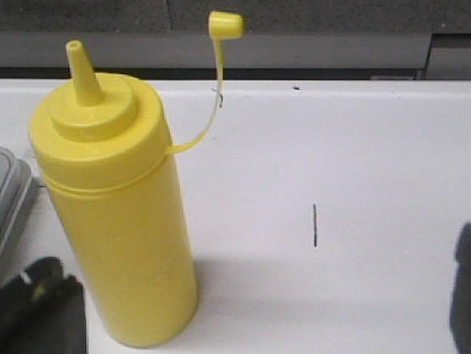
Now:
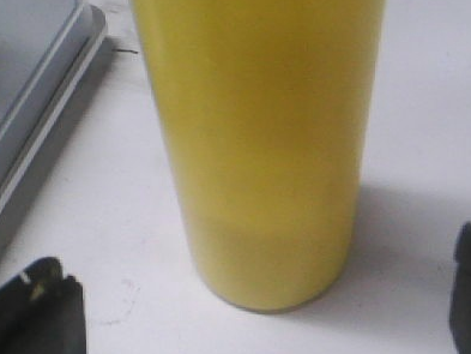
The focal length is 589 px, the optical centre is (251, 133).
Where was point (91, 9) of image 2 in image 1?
[19, 162]
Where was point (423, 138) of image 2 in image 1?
[244, 224]
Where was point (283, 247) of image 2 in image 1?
[150, 307]
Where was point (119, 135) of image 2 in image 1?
[48, 247]
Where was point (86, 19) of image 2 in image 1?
[17, 172]
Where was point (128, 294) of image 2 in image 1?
hidden
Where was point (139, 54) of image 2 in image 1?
hidden
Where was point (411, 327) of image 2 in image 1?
[232, 341]
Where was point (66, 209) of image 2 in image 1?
hidden
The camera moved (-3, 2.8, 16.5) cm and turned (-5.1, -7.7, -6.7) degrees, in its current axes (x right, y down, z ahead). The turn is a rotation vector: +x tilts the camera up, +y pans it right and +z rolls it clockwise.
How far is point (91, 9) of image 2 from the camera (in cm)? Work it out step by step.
Same point in image 1: (19, 162)
Lens distortion: small
Corrected for the turn = (19, 162) rotated by (5.1, 7.7, 6.7) degrees = (107, 88)
Shift in y = 88 − 9 = 79 px
Pixels from centre = 88 − 133 = -45 px
Depth = (focal length × move down − pixels from centre × move ahead) / shift = (589 × 2.8 − (-45) × 16.5) / 79 = (1649.2 − (-742.5)) / 79 = 2391.7 / 79 = 30.3 cm
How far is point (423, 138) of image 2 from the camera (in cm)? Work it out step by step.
Same point in image 1: (244, 224)
Lens distortion: small
Corrected for the turn = (244, 224) rotated by (5.1, 7.7, 6.7) degrees = (316, 175)
Shift in x = 316 − 423 = -107 px
Pixels from centre = 316 − 251 = 65 px
Depth = (focal length × move right − pixels from centre × move ahead) / shift = (589 × (-3) − 65 × 16.5) / (-107) = (-1767 − 1072.5) / (-107) = -2839.5 / (-107) = 26.5 cm
